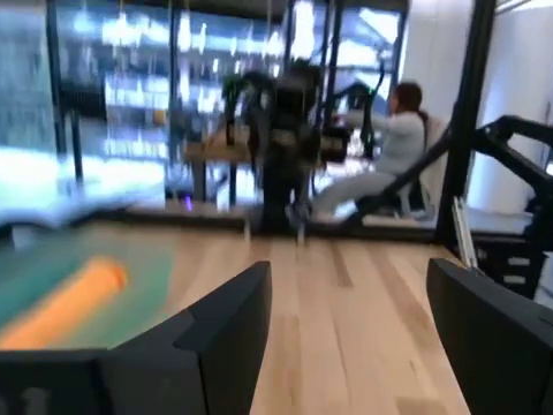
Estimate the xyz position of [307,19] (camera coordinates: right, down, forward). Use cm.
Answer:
(26.8, -163.1, 322.4)

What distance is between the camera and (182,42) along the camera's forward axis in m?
3.43

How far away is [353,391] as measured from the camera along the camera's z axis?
0.35 metres

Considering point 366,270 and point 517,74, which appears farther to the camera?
point 517,74

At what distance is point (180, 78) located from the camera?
3503 millimetres

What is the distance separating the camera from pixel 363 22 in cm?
329.5

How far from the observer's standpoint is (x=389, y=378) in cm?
36.7

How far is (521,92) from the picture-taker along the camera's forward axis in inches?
133.36

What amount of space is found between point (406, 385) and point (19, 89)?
444.2 centimetres

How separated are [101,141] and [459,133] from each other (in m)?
3.68

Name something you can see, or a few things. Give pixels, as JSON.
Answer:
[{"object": "person", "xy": [395, 145]}]

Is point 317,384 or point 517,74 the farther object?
point 517,74

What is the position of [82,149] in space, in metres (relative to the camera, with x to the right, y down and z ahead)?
(-1.862, -0.560, 3.786)

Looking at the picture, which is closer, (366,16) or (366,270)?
(366,270)

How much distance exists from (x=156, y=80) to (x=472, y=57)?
10.935ft

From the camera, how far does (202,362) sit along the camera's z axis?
0.194 feet

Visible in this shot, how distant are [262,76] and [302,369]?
42.2 centimetres

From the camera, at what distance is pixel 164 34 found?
3.45 metres
